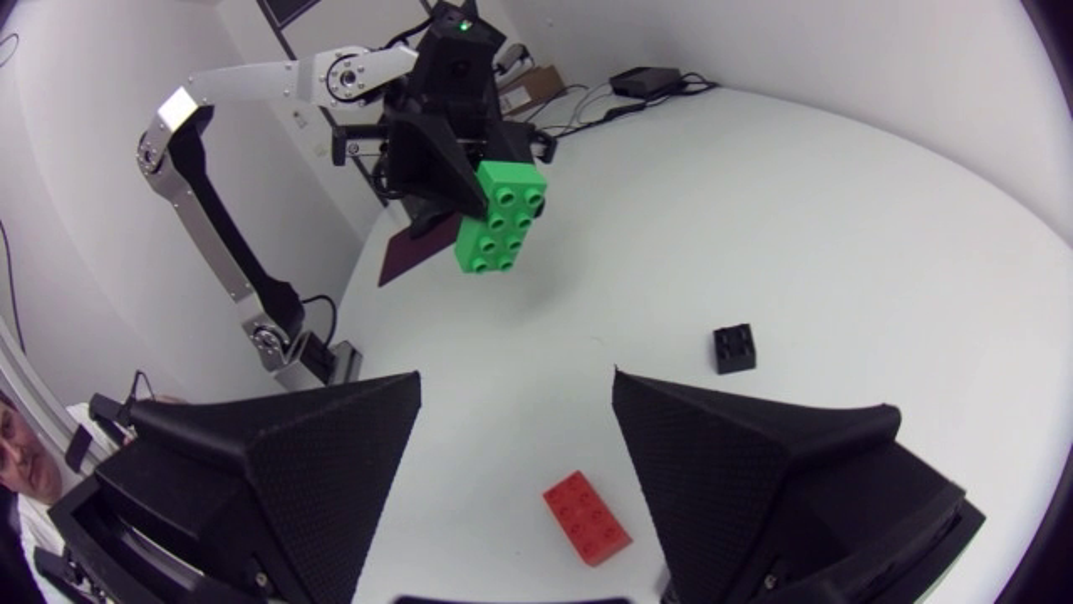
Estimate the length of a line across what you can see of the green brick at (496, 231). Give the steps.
Physical size ≈ 6.4 cm
Endpoints: (484, 271), (517, 162)
Size in pixels = √((517 − 484)² + (271 − 162)²) = 114 px
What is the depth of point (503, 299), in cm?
47.6
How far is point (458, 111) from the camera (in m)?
0.24
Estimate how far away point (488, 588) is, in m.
0.20
